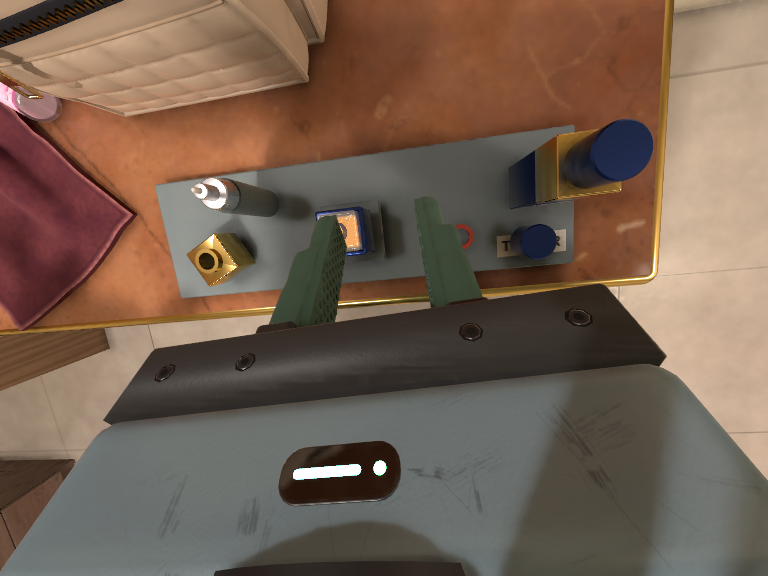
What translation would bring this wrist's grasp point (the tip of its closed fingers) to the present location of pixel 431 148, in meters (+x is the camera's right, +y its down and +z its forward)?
(0.042, -0.083, 0.094)

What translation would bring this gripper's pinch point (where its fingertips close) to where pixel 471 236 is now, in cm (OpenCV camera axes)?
(7.7, -1.1, 10.0)

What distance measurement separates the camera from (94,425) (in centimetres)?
133.7

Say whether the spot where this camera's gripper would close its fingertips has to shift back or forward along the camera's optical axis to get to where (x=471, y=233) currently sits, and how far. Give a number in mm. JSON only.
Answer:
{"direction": "forward", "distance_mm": 100}

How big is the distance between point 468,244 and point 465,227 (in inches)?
0.58

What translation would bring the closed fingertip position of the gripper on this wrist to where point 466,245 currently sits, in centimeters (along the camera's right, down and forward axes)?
(7.4, -0.4, 10.2)

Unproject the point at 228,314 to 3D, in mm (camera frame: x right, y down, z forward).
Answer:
(-162, 28, 304)

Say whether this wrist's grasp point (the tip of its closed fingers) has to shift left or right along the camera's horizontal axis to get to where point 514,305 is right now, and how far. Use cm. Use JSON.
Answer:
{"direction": "right", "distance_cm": 3.1}

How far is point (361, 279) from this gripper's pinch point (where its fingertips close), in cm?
12.5

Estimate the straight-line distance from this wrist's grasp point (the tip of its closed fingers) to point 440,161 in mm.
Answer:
130

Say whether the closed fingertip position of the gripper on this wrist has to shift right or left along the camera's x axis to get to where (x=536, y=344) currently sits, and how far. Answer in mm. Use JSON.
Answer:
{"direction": "right", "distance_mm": 31}

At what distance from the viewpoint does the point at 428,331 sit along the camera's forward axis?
0.205 ft

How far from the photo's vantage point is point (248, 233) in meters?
0.273

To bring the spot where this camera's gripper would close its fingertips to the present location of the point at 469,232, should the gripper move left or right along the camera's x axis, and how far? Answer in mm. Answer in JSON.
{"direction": "right", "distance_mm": 76}

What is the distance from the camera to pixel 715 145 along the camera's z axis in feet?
2.929

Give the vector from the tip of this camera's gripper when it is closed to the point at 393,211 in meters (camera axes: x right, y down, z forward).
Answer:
(0.011, -0.034, 0.107)

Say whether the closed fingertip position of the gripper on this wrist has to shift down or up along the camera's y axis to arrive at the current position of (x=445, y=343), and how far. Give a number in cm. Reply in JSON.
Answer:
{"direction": "down", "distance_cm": 4.4}

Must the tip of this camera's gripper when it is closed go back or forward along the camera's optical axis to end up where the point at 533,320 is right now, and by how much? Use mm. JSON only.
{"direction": "back", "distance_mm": 90}
